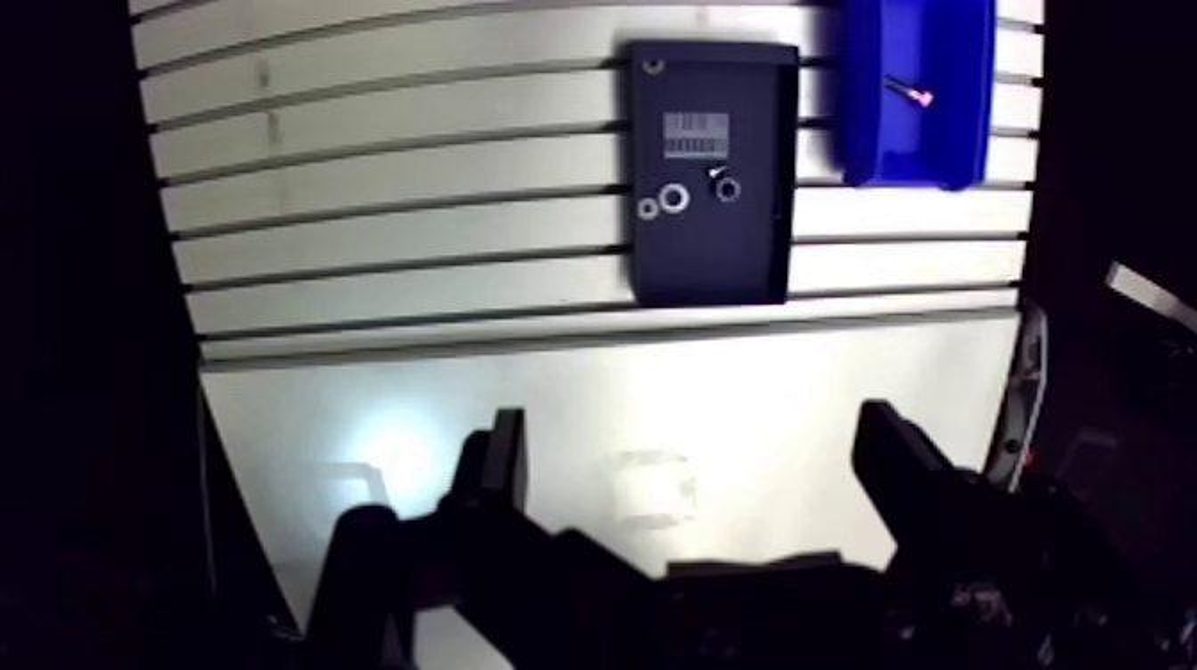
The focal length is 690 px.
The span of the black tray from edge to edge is 14 cm.
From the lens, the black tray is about 55 cm away.
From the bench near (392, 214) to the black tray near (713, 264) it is 26 cm.
